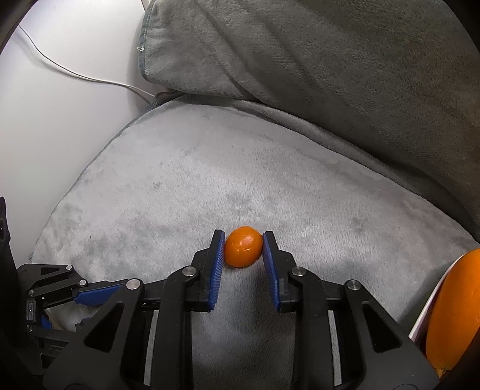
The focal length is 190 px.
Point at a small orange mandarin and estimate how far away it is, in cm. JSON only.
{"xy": [243, 246], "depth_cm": 11.1}
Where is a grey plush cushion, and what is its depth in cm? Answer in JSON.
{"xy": [180, 186], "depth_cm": 16.8}
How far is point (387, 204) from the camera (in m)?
0.119
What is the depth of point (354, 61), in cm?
8.8
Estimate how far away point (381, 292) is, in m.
0.084
